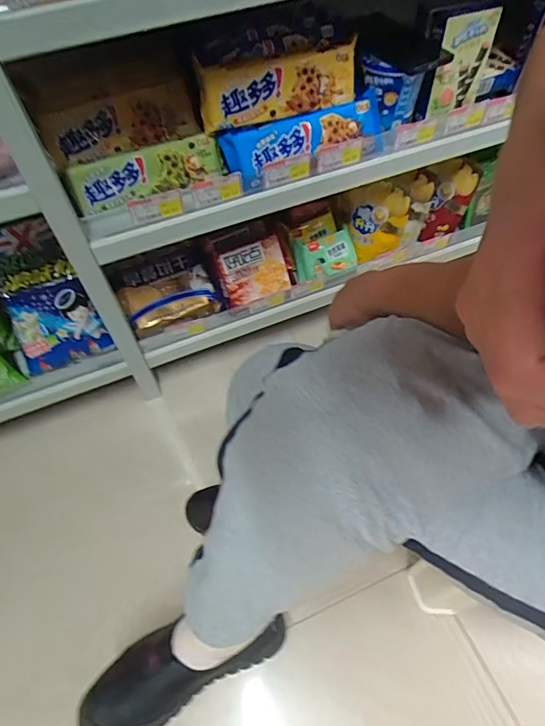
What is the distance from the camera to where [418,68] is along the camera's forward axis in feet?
1.91

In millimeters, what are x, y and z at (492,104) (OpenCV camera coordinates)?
(339, -399, 685)

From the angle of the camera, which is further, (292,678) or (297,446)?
(292,678)

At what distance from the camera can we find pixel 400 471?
253 mm

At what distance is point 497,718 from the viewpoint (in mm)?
641

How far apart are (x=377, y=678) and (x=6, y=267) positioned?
2.829 feet

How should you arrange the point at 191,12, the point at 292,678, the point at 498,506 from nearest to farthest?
the point at 498,506
the point at 191,12
the point at 292,678

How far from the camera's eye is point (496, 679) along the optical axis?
2.165 ft

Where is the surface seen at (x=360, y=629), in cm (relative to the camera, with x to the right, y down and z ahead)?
(13.6, 41.2, 68.6)

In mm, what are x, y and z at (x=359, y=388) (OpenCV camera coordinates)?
(49, 14, 248)

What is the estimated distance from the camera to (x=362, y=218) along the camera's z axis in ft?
2.79

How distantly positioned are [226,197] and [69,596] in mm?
686

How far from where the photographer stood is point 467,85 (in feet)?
2.18

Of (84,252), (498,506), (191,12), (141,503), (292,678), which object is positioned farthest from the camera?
(141,503)

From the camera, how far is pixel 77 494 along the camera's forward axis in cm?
83.0

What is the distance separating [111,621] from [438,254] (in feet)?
2.98

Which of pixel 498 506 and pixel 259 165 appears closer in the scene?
pixel 498 506

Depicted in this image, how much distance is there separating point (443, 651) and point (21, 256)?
0.91 metres

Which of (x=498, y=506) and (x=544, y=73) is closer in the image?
(x=544, y=73)

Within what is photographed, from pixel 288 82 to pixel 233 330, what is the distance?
0.43 m

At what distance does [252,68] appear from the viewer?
0.56 m

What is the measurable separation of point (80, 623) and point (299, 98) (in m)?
0.86

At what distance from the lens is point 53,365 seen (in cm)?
78.7
